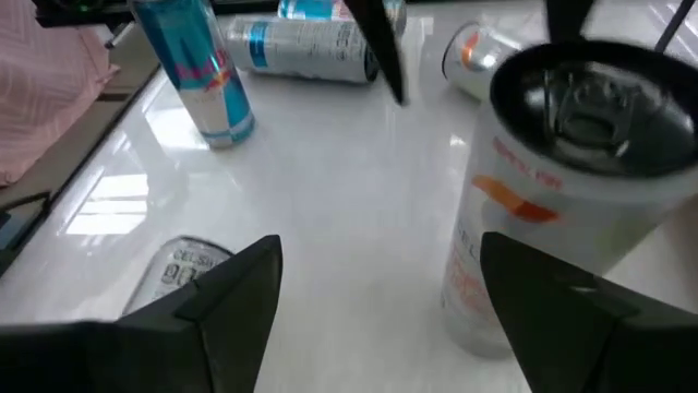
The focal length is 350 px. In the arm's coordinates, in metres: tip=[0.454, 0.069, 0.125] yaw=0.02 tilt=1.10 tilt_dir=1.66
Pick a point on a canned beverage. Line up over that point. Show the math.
Canned beverage: at (582, 169)
Spot straight below the gripper: (394, 369)
Gap right in the picture ~ 0.050 m
Gap up in the picture ~ 0.002 m
Picture right, in the arm's axes = (cos(yaw), sin(yaw)) = (cos(0.02), sin(0.02)) = (1.000, 0.020)
Picture up, in the arm's axes = (-sin(yaw), cos(yaw)) = (-0.020, 1.000)
Move = gap right * picture right + gap up * picture up = 0.050 * (1.000, 0.020) + 0.002 * (-0.020, 1.000) = (0.050, 0.003) m
Target = tip + move = (0.454, 0.069) + (0.050, 0.003) = (0.504, 0.072) m
Length of the move = sqrt(0.050**2 + 0.003**2) = 0.050 m
Lined up already (within 0.02 m)? 0.050 >= 0.02, so no
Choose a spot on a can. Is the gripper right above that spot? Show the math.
Can: at (178, 22)
Spot straight below the gripper: (394, 369)
Gap right in the picture ~ -0.127 m
Gap up in the picture ~ 0.188 m
Picture right, in the arm's axes = (cos(yaw), sin(yaw)) = (cos(0.02), sin(0.02)) = (1.000, 0.020)
Picture up, in the arm's axes = (-sin(yaw), cos(yaw)) = (-0.020, 1.000)
Move = gap right * picture right + gap up * picture up = -0.127 * (1.000, 0.020) + 0.188 * (-0.020, 1.000) = (-0.131, 0.185) m
Target = tip + move = (0.454, 0.069) + (-0.131, 0.185) = (0.323, 0.254) m
Length of the move = sqrt((-0.131)**2 + 0.185**2) = 0.227 m
Lined up (within 0.02 m)? 0.227 >= 0.02, so no
